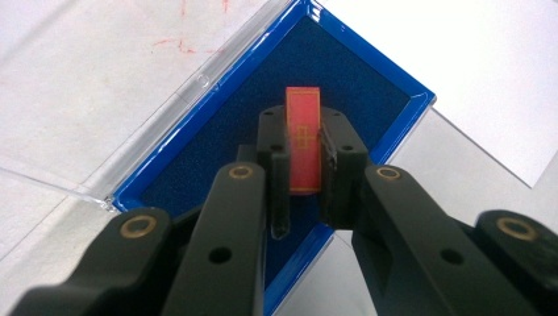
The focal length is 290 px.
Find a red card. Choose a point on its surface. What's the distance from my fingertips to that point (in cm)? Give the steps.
Where the fingertips would meet: at (291, 145), depth ≈ 10.8 cm
Red card: at (303, 95), depth ≈ 10.5 cm
Forward = object depth − fingertip depth = 10.5 − 10.8 = -0.3 cm
Right of the fingertips ≈ 0.4 cm
Down from the fingertips ≈ -1.8 cm
Distance = √(forward² + right² + down²) = √((-0.3)² + 0.4² + (-1.8)²) = 1.9 cm
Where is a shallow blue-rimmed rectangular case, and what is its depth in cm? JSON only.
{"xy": [307, 52], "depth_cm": 13.7}
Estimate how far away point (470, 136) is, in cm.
15.1
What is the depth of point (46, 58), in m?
0.141
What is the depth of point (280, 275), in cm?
11.9
